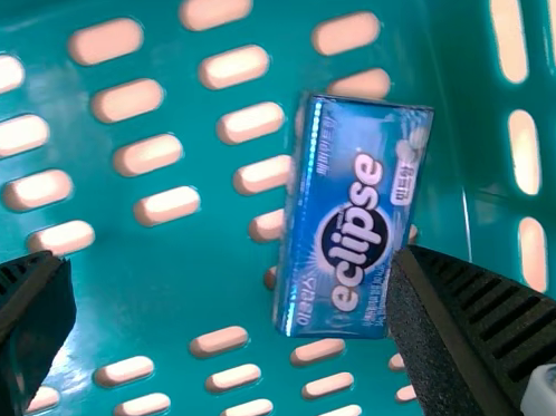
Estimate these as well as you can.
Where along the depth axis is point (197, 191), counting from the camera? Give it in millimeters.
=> It's 150 millimeters away.
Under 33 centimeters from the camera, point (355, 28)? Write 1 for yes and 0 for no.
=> 1
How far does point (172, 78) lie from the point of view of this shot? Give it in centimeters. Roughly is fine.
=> I'd estimate 14 centimeters.
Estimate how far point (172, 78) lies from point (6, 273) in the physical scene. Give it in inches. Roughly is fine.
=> My estimate is 3 inches.
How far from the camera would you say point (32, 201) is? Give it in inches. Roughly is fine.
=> Depth: 6 inches.
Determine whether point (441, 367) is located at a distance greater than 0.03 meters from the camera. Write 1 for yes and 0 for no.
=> 1
